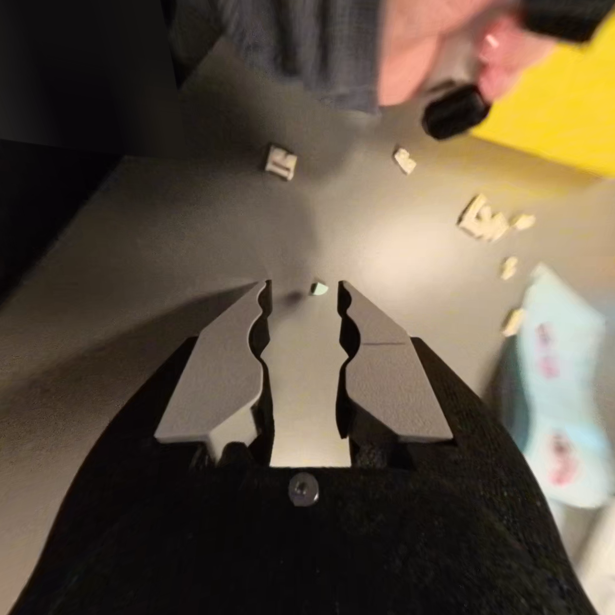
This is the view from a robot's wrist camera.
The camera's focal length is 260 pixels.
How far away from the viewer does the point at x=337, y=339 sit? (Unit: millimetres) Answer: about 175 millimetres
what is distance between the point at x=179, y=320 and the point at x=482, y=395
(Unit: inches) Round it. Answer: about 10 inches
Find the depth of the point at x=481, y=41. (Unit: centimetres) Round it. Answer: about 10 centimetres
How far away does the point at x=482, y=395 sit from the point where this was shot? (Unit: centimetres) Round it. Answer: about 23 centimetres
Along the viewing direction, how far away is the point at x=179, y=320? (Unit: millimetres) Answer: about 140 millimetres
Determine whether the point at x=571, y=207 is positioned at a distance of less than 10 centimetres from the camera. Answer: no
